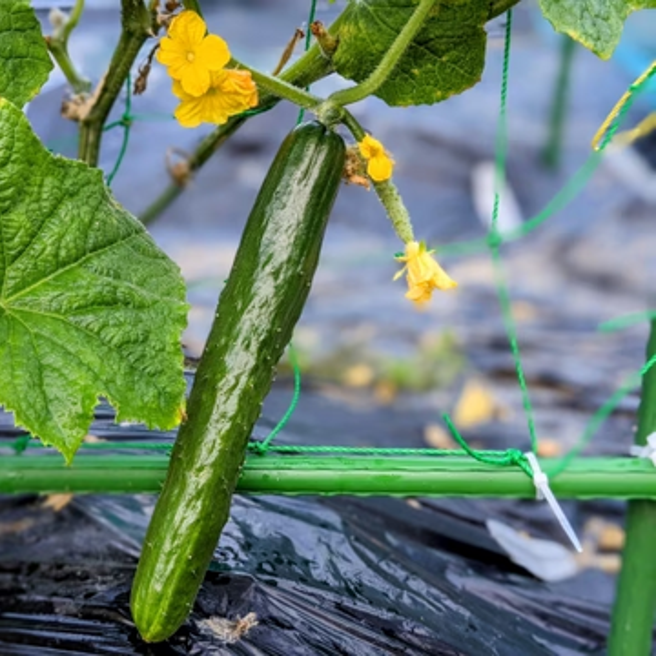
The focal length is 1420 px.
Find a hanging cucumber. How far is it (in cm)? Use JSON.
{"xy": [237, 374], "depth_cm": 58.4}
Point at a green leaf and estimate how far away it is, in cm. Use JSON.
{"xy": [26, 276], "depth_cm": 54.7}
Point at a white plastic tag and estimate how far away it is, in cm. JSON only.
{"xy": [551, 500], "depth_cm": 63.4}
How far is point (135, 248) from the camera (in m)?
0.569
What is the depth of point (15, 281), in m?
0.545
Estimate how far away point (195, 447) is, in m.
0.585
